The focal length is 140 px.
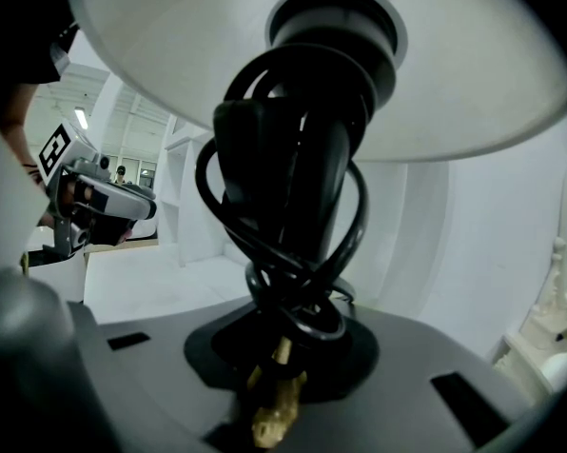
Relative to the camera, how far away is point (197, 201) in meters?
0.510

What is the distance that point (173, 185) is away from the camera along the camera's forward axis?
0.615m

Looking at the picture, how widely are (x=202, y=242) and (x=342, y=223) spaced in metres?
0.559

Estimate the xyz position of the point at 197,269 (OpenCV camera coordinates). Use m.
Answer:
(-0.337, 0.172, 0.503)

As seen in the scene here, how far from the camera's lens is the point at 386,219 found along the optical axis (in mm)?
366

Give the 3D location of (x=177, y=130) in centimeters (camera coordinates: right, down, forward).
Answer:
(-46.6, -42.0, 47.0)

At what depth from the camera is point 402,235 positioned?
32.5 cm

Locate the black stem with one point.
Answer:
(301, 171)

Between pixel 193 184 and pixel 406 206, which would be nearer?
pixel 406 206

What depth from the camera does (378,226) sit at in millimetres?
380

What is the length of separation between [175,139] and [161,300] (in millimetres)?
610

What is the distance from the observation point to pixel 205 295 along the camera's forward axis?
1.258ft

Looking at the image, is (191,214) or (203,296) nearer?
(203,296)

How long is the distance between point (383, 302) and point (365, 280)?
85 mm

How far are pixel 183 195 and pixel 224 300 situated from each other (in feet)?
1.288

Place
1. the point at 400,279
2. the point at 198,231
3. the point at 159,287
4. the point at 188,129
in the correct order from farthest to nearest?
the point at 198,231 > the point at 188,129 > the point at 159,287 > the point at 400,279

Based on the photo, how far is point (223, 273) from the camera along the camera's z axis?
1.709 feet

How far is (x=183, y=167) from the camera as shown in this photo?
2.065 feet
